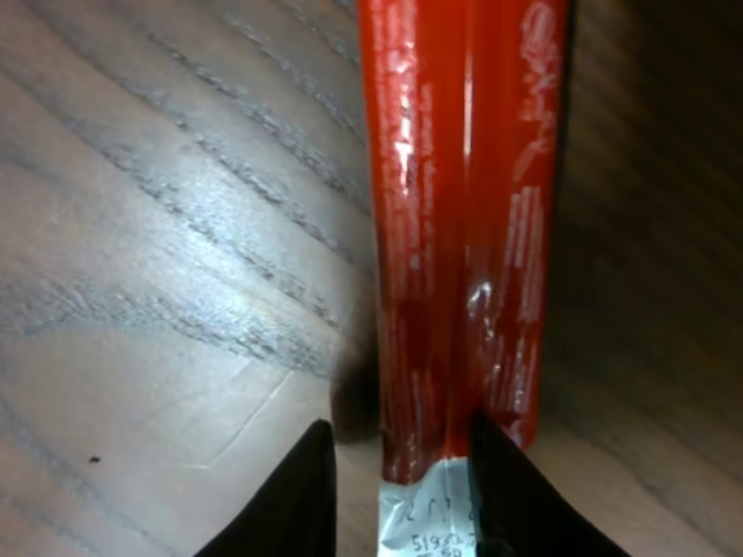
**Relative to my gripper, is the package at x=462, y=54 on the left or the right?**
Right.

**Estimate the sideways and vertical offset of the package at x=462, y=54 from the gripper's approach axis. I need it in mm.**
Right by 10mm / up by 70mm.

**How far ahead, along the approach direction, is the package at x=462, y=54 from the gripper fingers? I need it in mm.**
Roughly 5mm.

